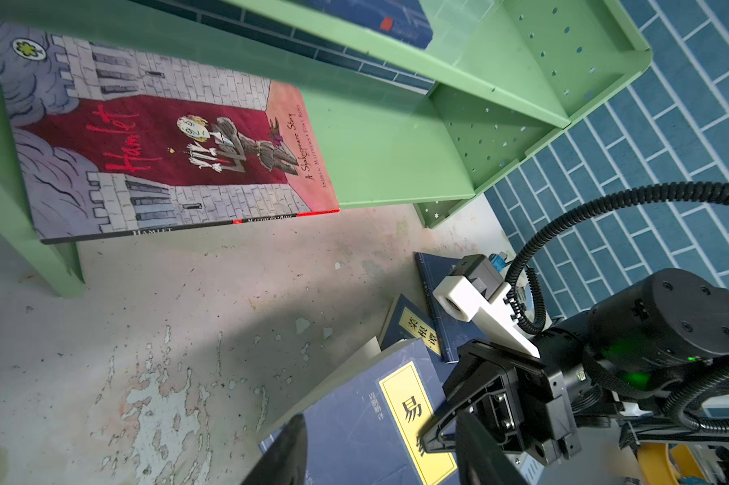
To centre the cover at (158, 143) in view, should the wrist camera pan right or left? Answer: left
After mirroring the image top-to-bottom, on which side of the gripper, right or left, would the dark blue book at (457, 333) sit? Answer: right
